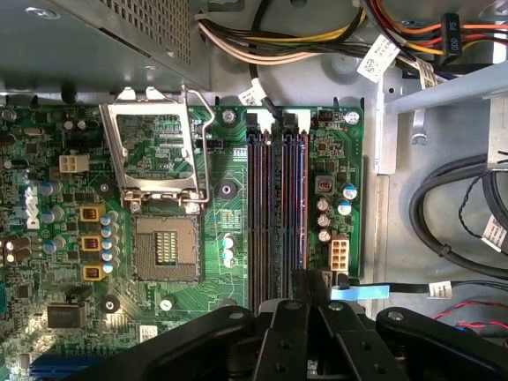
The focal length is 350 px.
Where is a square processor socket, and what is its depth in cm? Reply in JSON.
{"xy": [168, 240], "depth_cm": 21.3}
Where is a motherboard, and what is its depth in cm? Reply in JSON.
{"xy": [115, 257], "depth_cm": 21.4}
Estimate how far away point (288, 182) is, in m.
0.203
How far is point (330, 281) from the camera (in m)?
0.199
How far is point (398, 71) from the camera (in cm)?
20.3
